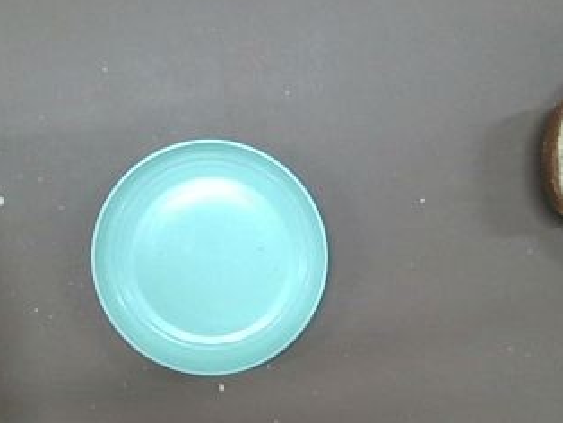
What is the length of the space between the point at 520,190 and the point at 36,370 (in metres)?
0.46

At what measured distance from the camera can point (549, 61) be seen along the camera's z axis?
62.3cm

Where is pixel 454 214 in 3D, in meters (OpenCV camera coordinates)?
(0.150, 0.004, 0.620)

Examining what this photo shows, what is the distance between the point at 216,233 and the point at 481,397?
280 mm

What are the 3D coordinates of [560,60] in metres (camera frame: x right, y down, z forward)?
(0.236, -0.128, 0.624)

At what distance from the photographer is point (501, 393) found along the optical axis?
627 millimetres

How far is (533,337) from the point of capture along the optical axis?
2.059ft

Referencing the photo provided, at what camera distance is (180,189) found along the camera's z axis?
0.59 m

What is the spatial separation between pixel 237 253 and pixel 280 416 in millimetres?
153

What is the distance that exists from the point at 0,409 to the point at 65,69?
12.05 inches

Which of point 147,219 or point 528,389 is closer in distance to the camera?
point 147,219

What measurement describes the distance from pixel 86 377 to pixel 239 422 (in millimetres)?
142

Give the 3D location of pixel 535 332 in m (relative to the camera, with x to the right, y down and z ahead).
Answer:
(0.225, 0.109, 0.628)

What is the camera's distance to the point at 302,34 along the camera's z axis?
0.61 metres

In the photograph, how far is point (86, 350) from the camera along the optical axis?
599 mm

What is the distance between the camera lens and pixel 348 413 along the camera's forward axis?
2.025ft

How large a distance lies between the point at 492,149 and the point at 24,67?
407 millimetres

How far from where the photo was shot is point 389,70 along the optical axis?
0.61 m

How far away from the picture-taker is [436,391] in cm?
62.3
